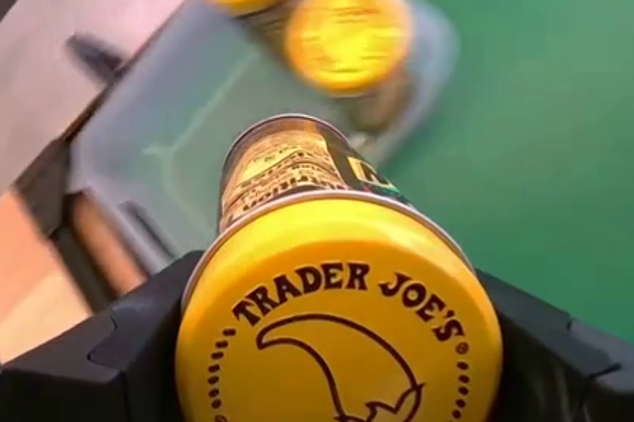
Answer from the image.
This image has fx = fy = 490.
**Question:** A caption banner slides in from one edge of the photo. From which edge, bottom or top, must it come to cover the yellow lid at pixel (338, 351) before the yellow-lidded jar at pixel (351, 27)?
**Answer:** bottom

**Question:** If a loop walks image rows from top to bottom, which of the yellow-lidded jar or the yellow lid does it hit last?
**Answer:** the yellow lid

